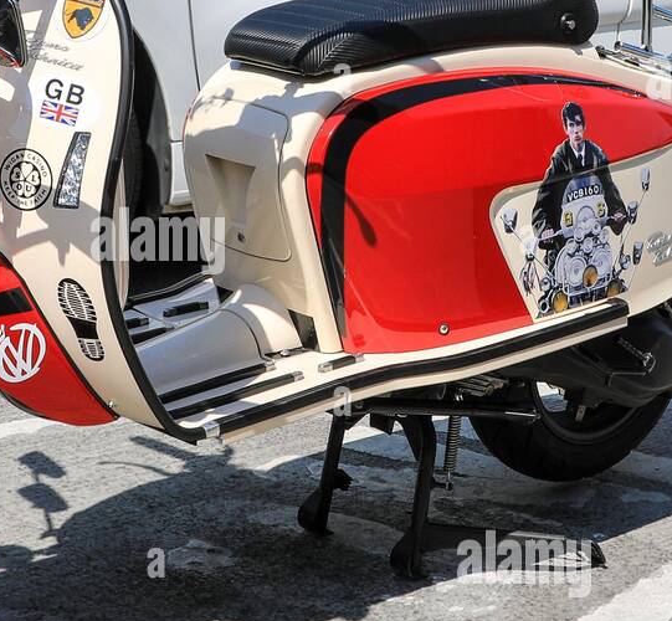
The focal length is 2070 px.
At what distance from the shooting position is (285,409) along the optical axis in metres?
3.81

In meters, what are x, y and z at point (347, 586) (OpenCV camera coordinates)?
(0.02, 0.56, 4.20)

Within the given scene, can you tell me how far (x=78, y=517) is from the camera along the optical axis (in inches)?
175

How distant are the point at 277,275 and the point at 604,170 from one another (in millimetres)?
719

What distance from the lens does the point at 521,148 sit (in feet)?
13.4

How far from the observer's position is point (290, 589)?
13.7 feet

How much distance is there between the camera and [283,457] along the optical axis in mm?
4877

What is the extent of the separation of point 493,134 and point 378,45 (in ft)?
0.94

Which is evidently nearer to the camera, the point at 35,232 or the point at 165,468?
the point at 35,232

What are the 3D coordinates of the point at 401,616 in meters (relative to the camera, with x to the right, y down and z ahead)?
(0.13, 0.60, 4.10)

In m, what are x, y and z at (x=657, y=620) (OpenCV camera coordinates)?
(0.63, 0.61, 4.12)

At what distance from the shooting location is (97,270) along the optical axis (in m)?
3.45

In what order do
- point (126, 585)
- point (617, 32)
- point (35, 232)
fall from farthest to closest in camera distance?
point (617, 32)
point (126, 585)
point (35, 232)

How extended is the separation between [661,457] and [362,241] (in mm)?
1328

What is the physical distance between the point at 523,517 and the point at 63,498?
1.01 m

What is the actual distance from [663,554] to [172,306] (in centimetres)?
120

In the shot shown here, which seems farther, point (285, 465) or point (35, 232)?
point (285, 465)

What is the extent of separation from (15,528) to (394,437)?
41.4 inches

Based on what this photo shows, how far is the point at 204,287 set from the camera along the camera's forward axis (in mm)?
4141

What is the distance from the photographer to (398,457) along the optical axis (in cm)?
488

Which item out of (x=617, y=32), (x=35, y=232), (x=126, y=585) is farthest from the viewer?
(x=617, y=32)

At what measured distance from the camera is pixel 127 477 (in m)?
4.68

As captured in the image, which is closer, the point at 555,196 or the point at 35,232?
the point at 35,232
